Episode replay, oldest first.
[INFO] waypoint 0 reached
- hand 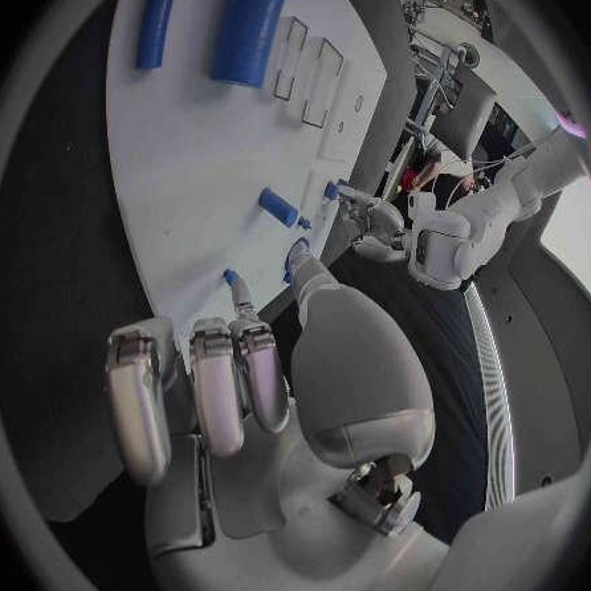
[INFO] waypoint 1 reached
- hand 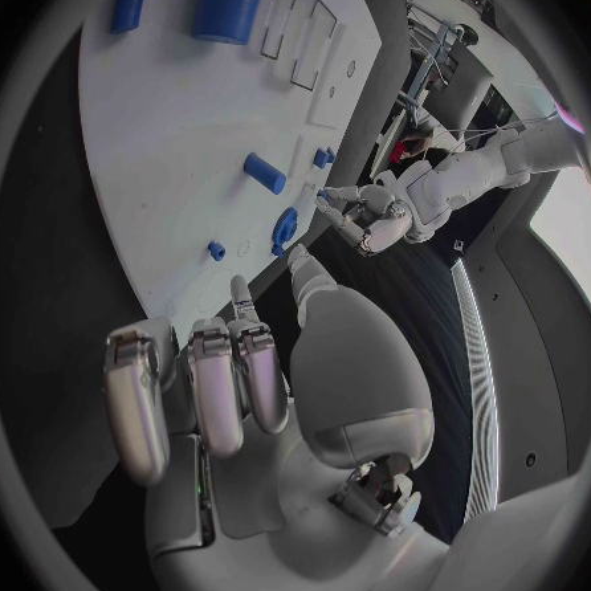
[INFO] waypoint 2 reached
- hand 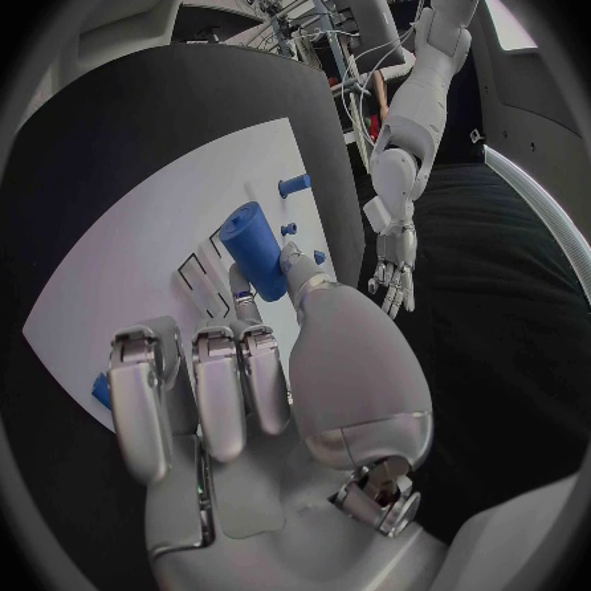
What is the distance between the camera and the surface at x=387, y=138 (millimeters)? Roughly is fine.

About 259 mm from the camera.

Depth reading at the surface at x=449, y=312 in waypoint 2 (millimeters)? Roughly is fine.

Roughly 721 mm.

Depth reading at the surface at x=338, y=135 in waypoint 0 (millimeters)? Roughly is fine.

The surface at x=338, y=135 in waypoint 0 sits about 212 mm away.

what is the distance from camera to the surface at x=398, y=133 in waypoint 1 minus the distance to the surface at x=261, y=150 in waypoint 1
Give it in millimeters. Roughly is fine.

That's about 1058 mm.

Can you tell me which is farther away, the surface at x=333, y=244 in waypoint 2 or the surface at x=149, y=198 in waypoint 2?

I'd go with the surface at x=333, y=244 in waypoint 2.

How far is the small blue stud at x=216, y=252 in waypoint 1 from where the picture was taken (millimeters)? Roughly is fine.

It's about 153 mm away.

